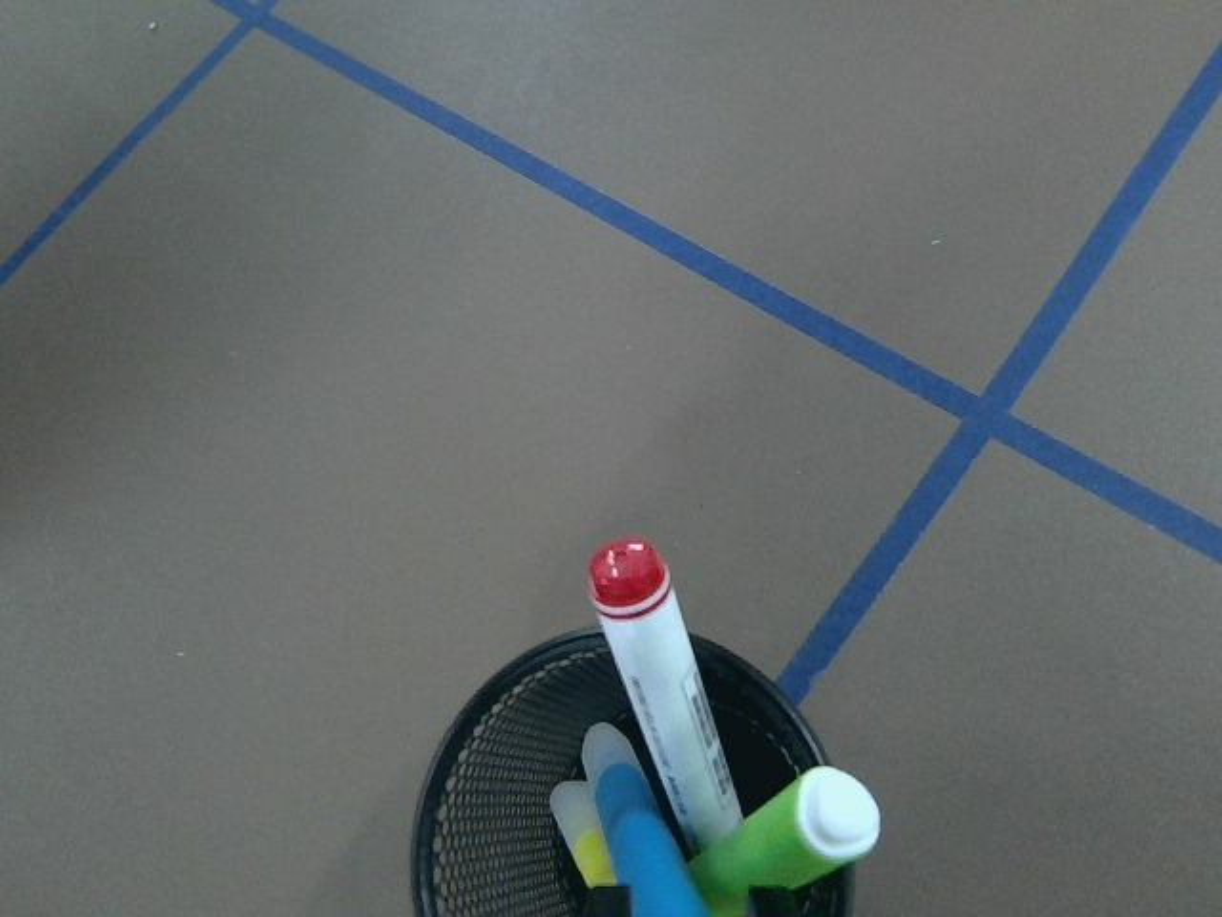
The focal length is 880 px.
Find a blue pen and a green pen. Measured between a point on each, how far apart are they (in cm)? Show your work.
Blue pen: pixel (646, 858), depth ≈ 18.0 cm
Green pen: pixel (816, 826), depth ≈ 14.9 cm
Gap in the image plane ≈ 3.4 cm
Depth gap = 18.0 - 14.9 = 3.1 cm
Straight-line distance = √(gap in the image plane² + depth gap²) = √(3.4² + 3.1²) = 4.6 cm
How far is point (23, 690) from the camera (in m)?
0.333
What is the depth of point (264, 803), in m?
0.297
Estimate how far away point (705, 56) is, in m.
0.371
